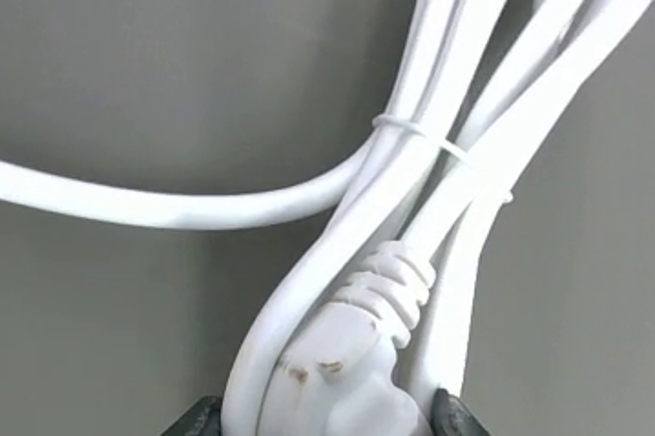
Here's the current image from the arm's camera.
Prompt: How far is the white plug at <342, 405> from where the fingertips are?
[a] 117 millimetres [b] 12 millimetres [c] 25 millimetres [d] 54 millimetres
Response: c

